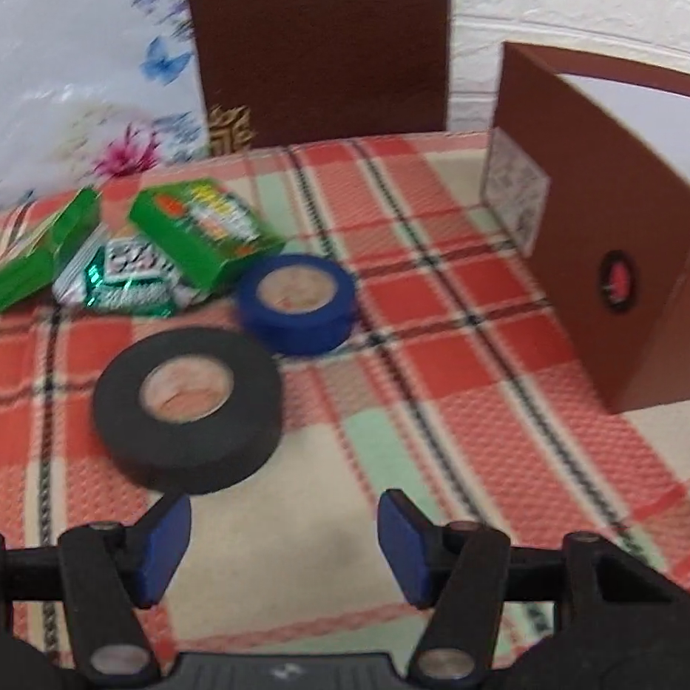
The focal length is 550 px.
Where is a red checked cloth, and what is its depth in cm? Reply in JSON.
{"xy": [459, 398], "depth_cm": 22.5}
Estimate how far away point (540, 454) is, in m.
0.202
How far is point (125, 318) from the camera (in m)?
0.271
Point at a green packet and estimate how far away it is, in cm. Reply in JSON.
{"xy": [205, 228], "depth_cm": 25.5}
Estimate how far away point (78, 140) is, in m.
0.380
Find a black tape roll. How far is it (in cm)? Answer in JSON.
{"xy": [188, 405], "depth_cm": 20.9}
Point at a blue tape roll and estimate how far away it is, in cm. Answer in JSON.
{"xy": [287, 332], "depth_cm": 24.3}
